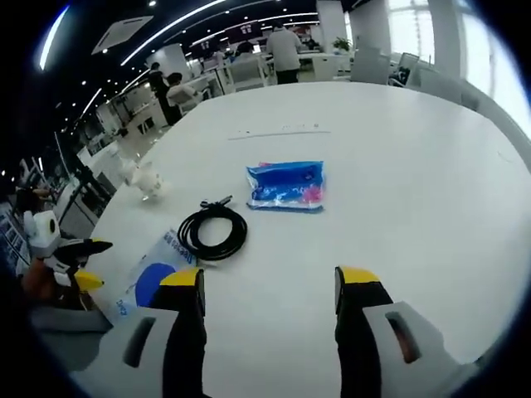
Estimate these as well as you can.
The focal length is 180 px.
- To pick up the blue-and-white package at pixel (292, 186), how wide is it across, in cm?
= 7.6
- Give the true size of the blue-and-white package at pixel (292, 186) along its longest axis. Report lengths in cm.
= 11.9
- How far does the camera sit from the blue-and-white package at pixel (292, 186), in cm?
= 28.9
